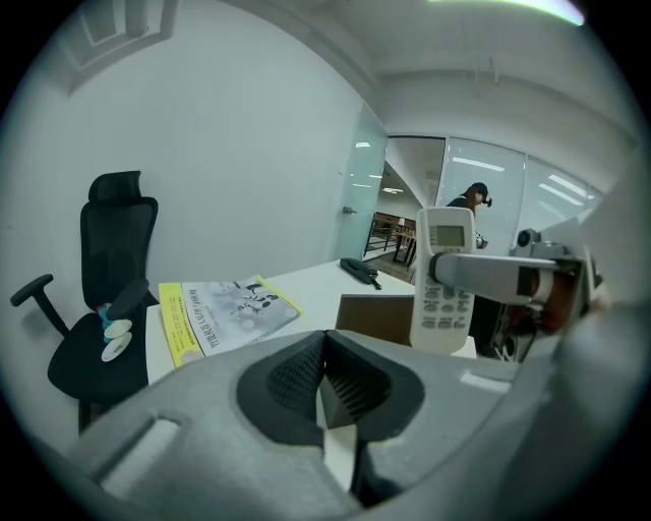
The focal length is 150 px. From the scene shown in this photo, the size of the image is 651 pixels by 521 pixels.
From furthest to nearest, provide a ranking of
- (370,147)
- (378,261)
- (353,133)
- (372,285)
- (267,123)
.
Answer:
(378,261)
(370,147)
(353,133)
(267,123)
(372,285)

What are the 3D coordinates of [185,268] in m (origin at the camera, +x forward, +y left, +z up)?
(0.772, 0.875, -0.069)

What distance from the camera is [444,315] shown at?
0.332 feet

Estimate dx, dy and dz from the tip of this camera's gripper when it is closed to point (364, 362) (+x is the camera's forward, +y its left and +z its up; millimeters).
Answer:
(-46, -11, 3)

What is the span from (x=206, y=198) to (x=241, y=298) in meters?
0.807

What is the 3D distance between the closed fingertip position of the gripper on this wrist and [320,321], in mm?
241

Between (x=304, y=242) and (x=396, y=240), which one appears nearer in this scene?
(x=304, y=242)

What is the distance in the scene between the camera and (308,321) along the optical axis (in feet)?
1.067

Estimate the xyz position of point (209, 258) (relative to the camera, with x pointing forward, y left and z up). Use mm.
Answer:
(877, 764, -12)

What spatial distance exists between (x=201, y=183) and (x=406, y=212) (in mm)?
4359

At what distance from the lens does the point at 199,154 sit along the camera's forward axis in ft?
2.067

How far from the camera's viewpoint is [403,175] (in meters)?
3.091

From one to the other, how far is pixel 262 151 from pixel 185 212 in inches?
25.26

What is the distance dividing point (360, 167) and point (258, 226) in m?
1.476

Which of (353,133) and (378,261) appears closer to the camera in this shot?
(353,133)

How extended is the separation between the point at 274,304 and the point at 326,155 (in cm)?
147.0

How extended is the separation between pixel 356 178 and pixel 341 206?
1.435 feet

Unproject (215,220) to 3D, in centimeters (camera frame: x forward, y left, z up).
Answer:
(83.6, 69.0, 23.3)

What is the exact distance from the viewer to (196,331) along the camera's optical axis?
206mm

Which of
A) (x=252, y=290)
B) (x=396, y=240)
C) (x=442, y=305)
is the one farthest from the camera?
(x=396, y=240)

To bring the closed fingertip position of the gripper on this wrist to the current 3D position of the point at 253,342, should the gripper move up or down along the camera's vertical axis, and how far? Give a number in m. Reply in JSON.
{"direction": "down", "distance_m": 0.094}

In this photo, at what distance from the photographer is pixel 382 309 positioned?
0.163 m

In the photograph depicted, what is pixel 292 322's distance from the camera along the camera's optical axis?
0.311 meters

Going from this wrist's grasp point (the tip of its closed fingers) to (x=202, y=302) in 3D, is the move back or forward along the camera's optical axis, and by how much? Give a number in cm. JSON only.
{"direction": "forward", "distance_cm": 15.2}

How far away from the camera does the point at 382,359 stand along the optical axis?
0.200 ft

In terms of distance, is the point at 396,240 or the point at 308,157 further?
the point at 396,240

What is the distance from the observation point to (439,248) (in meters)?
0.106
